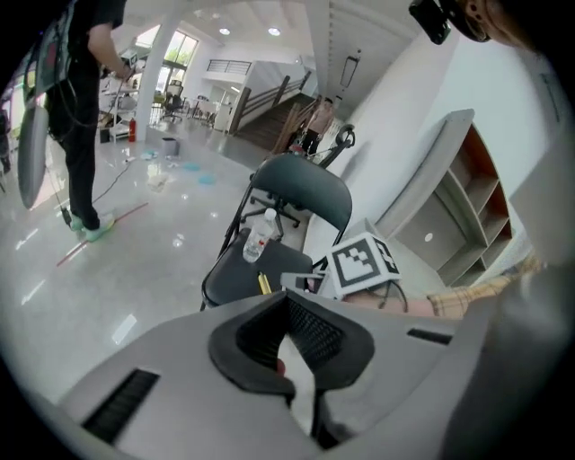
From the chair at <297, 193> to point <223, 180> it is 151.8 cm.
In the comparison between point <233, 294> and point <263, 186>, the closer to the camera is point <233, 294>.
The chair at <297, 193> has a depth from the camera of 53.7 cm.
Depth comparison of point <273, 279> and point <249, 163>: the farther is point <249, 163>.
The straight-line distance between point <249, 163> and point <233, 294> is 250.4 cm.
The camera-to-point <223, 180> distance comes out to 165.9 cm.
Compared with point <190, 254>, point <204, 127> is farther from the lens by 217.5 cm.
